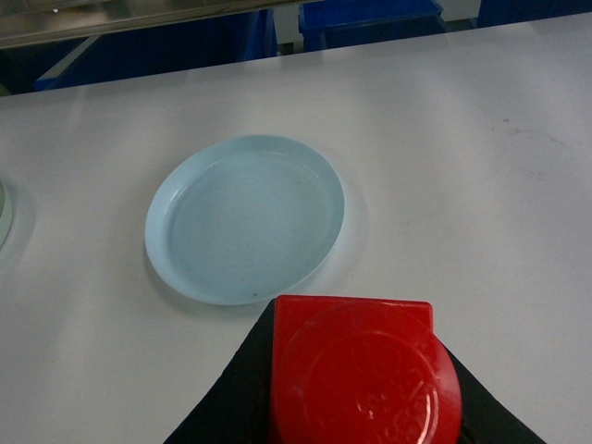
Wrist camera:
Range to point (x=459, y=430), in centimetres? around 6.2 cm
depth from camera for point (x=148, y=410)
Report lengths in centimetres. around 26.9 cm
Say the depth of point (x=404, y=399). Report lengths in centimetres. around 6.0 cm
